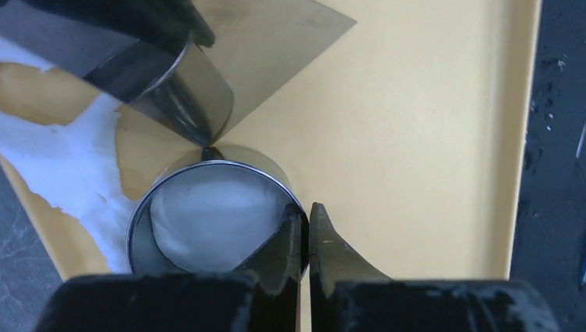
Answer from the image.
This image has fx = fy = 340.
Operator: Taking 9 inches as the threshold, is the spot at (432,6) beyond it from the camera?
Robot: Nope.
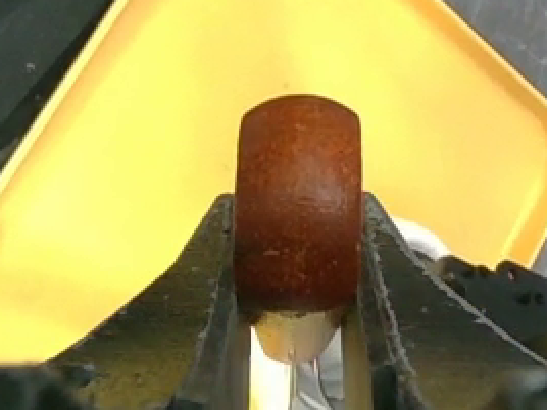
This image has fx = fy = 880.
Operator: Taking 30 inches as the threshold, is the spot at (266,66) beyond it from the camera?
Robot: Nope.
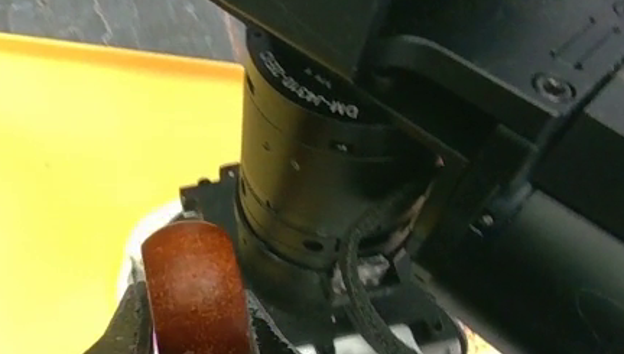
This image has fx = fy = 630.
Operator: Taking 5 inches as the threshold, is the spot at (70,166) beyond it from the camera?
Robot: Yep.
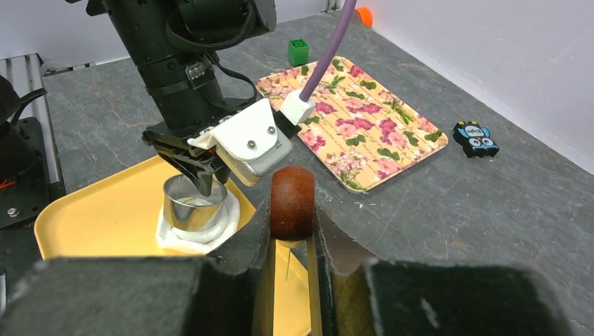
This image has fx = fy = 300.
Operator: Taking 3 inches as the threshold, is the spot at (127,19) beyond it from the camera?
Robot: Yep.
